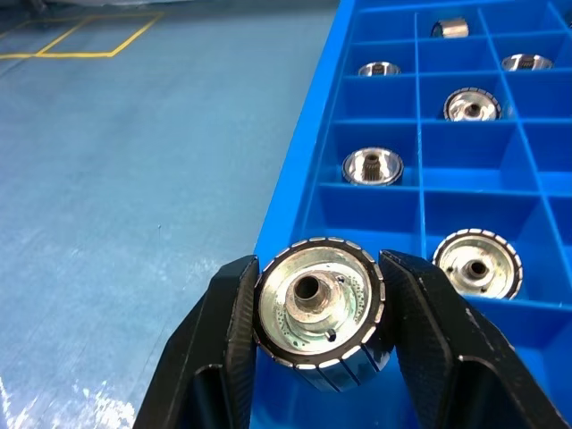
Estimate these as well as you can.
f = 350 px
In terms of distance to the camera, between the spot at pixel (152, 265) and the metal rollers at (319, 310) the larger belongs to the spot at pixel (152, 265).
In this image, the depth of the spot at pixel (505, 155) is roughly 21 centimeters.
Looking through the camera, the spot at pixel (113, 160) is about 36 centimeters away.
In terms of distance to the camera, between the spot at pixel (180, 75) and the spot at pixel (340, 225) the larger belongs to the spot at pixel (180, 75).
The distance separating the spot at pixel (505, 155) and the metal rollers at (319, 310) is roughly 18 centimeters.
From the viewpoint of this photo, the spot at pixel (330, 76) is 22 centimeters away.
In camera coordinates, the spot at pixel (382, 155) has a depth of 21 centimeters.
